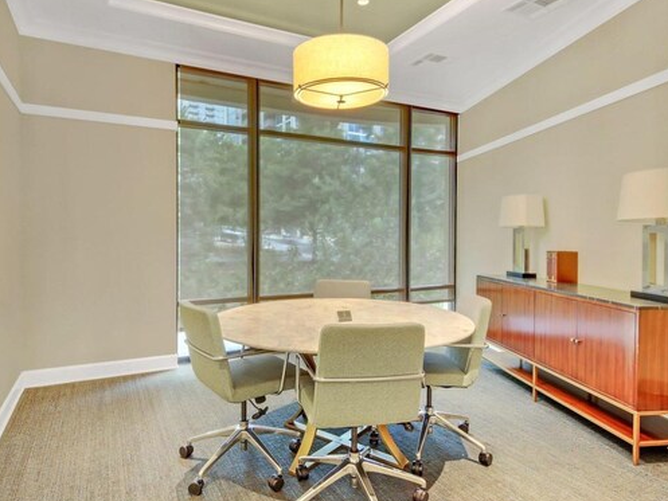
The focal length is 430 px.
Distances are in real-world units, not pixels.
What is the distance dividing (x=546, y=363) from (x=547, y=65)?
275 cm

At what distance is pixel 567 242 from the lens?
3.95m

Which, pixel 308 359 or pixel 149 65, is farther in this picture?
pixel 149 65

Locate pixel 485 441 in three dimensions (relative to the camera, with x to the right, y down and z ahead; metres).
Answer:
(0.98, 1.24, 2.87)

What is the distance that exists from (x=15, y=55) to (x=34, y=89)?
0.29 m

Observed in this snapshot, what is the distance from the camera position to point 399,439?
2.86 metres

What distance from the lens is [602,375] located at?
287cm

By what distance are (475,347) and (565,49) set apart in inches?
119

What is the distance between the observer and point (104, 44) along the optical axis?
3.83 metres

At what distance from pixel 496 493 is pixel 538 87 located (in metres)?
3.66

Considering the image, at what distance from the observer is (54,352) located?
371cm

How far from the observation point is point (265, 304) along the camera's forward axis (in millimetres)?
3287

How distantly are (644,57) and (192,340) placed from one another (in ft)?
12.0

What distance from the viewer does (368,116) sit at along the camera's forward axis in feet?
17.2

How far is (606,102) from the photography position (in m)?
3.53

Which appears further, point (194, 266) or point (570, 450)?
point (194, 266)

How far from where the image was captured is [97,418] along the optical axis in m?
3.06

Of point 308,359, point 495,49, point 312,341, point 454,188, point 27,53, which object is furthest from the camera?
point 454,188

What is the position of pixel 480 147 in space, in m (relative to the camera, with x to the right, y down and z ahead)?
(1.75, -1.24, 5.27)

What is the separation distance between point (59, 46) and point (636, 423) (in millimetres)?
5096

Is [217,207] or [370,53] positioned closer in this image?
[370,53]

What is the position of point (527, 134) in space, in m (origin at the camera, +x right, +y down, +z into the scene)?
(1.95, -1.17, 4.46)

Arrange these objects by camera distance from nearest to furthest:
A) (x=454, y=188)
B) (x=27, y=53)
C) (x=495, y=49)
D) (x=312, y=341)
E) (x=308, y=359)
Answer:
(x=312, y=341) < (x=308, y=359) < (x=27, y=53) < (x=495, y=49) < (x=454, y=188)
